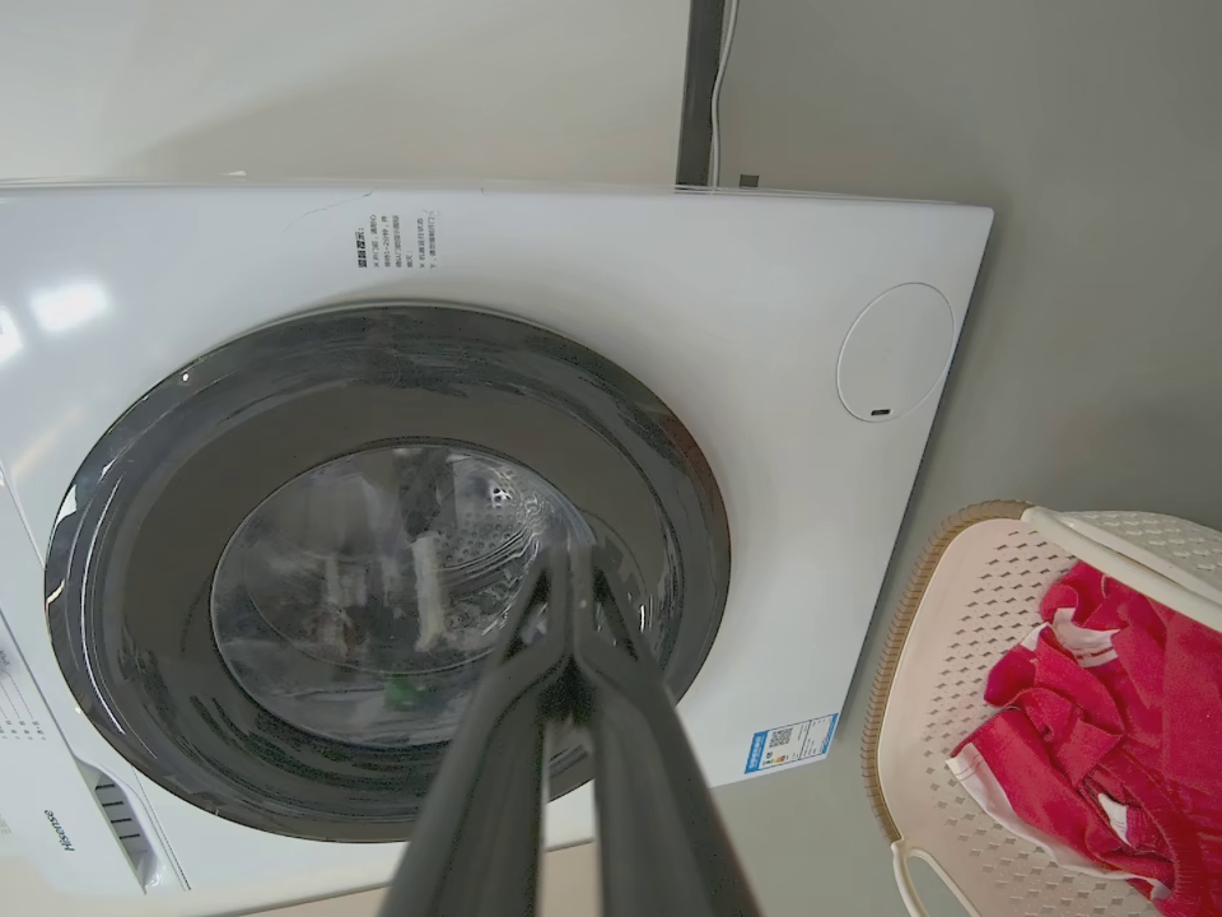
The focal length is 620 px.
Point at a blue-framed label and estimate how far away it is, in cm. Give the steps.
Position in the image: (794, 743)
Edge pixels: (748, 754), (833, 734)
Span in pixels = √((833 - 748)² + (754 - 734)²) = 87 px
True span ≈ 10.4 cm
Depth = focal length · true span / span in pixels = 620 · 10.4 / 87 = 74.1 cm
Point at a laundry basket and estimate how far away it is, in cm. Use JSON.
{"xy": [1003, 549], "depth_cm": 40.3}
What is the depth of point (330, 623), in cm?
50.9
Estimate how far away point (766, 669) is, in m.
0.627
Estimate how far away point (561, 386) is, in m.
0.406
